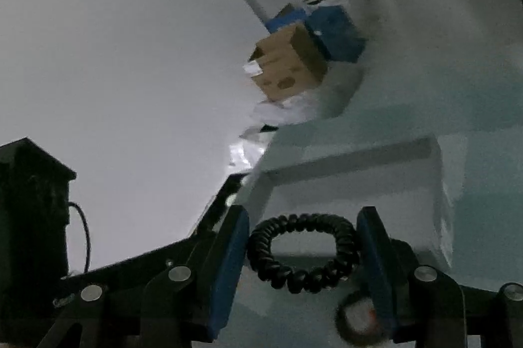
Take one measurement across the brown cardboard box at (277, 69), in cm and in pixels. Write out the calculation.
Actual size ≈ 29.7 cm
Endpoints: (255, 83), (316, 46)
Size in pixels = sqrt((316 - 255)^2 + (83 - 46)^2) = 71 px
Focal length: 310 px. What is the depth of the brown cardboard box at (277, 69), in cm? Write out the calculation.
Distance from the camera = focal length * actual size / size in pixels = 310 * 29.7 / 71 = 129.7 cm
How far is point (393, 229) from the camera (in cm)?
24.9
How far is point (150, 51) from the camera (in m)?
1.03
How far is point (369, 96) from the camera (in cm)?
122.5
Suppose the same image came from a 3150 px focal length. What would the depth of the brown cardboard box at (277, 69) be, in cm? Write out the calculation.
Distance from the camera = focal length * actual size / size in pixels = 3150 * 29.7 / 71 = 1317.7 cm
